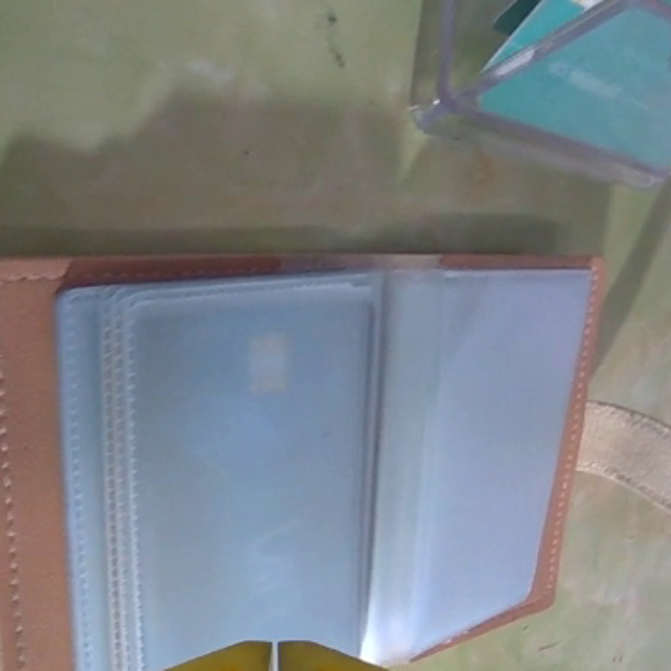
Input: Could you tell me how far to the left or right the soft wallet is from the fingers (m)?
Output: right: 0.008
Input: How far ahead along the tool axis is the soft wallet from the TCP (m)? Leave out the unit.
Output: 0.051
